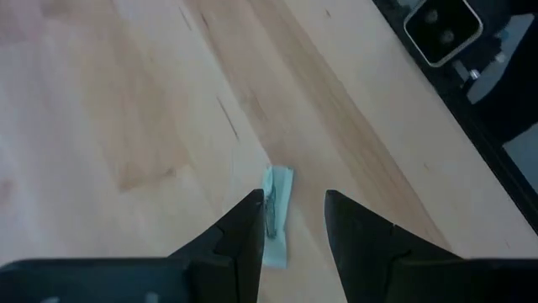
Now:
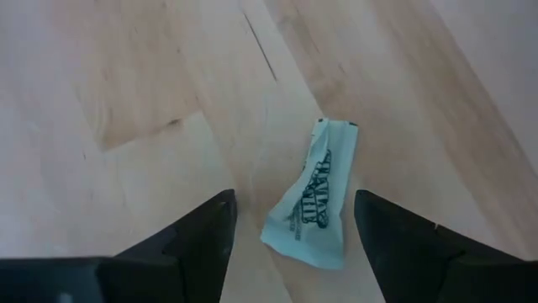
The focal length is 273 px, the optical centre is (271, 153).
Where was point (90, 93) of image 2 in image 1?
[113, 153]
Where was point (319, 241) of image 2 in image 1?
[270, 248]
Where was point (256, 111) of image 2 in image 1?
[226, 162]
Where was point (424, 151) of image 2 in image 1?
[341, 184]
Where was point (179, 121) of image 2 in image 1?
[173, 171]
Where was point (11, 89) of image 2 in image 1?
[59, 153]
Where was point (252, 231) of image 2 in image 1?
hidden
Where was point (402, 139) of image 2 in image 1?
[325, 177]
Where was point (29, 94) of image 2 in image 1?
[71, 156]
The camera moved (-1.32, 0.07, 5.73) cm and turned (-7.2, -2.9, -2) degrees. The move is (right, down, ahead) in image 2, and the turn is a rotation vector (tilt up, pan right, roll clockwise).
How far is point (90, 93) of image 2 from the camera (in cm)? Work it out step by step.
In image 1: (113, 153)
Lens distortion: small
Without the rotation = (113, 153) rotated by (7.2, 2.9, 2) degrees = (130, 114)
Disparity in x = 130 - 90 = 40 px
Pixels from centre = 130 - 271 = -141 px
Depth = (focal length * move right - pixels from centre * move ahead) / disparity = (273 * (-1.32) - (-141) * 5.73) / 40 = (-360.36 - (-807.93)) / 40 = 447.57 / 40 = 11.2 cm
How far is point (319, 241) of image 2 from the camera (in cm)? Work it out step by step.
In image 1: (270, 248)
Lens distortion: small
Without the rotation = (270, 248) rotated by (7.2, 2.9, 2) degrees = (281, 211)
Disparity in x = 281 - 319 = -38 px
Pixels from centre = 281 - 271 = 10 px
Depth = (focal length * move right - pixels from centre * move ahead) / disparity = (273 * (-1.32) - 10 * 5.73) / (-38) = (-360.36 - 57.3) / (-38) = -417.66 / (-38) = 11.0 cm
